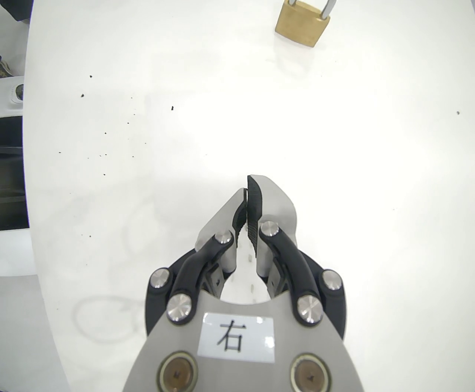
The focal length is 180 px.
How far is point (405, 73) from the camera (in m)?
0.186
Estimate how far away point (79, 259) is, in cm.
16.0
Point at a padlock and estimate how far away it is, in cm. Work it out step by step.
Location: (302, 22)
Edges: (280, 10), (327, 25)
Size in pixels = sqrt((327 - 280)^2 + (25 - 10)^2) = 49 px
Physical size: about 4.5 cm
Depth = focal length * physical size / size in pixels = 180 * 4.5 / 49 = 16.5 cm
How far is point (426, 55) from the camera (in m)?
0.189
